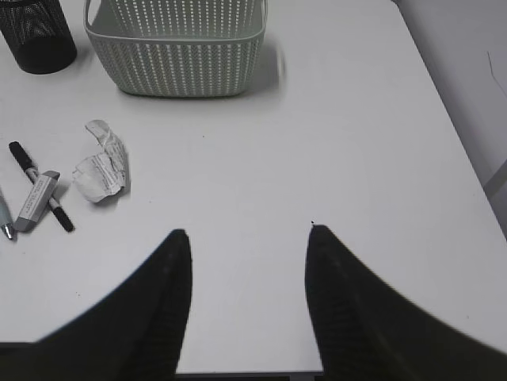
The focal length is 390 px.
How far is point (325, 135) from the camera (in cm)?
45.4
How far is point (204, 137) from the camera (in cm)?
44.7
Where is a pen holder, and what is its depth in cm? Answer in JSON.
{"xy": [36, 32], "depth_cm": 46.9}
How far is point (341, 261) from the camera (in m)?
0.095
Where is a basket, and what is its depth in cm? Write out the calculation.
Location: (161, 48)
Edges: (94, 48), (260, 48)
Apparent size = 260 - 94 = 166 px
Actual size ≈ 18.3 cm
Depth = focal length × actual size / apparent size = 390 × 18.3 / 166 = 43.0 cm
